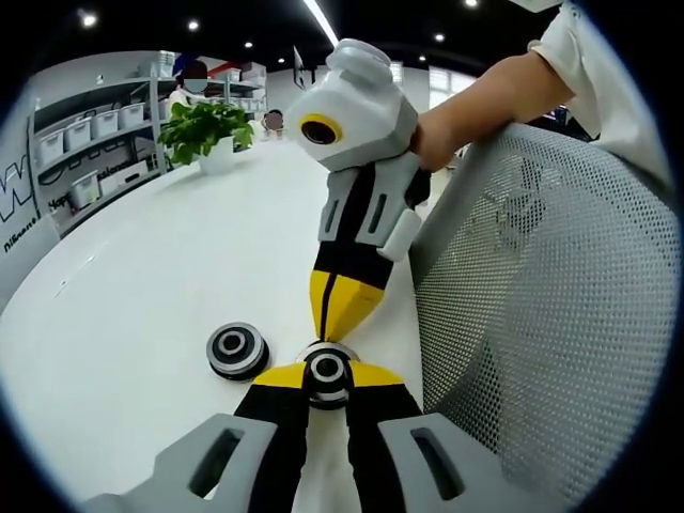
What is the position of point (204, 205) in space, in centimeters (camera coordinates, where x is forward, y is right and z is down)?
(41.0, -27.7, -11.4)

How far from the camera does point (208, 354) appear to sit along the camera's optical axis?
0.12 m

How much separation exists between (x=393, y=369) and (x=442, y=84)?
248.28 inches

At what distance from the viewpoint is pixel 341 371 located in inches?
4.63

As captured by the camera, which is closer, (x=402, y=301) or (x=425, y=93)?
(x=402, y=301)

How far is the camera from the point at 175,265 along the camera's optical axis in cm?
23.6

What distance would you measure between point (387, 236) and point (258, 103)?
4685mm

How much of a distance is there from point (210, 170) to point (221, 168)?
45mm

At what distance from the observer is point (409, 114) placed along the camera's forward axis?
4.77 inches

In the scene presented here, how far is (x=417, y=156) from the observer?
122 mm

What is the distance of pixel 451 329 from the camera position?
0.529 feet

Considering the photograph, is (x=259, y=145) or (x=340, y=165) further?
(x=259, y=145)

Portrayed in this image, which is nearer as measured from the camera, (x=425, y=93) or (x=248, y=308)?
(x=248, y=308)

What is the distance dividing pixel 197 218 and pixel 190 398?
338 millimetres

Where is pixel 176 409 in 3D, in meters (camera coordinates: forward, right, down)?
(0.100, -0.109, 0.103)

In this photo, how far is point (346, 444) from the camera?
97 mm

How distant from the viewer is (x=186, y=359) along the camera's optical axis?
0.444 ft
